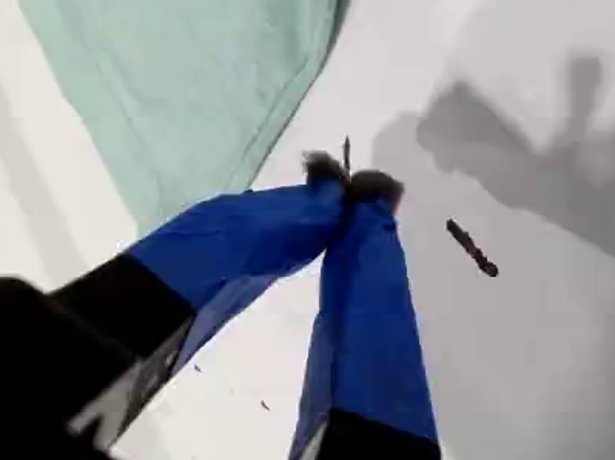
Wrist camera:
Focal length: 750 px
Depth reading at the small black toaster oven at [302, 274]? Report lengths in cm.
not visible
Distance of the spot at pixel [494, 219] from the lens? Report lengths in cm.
17.9 cm
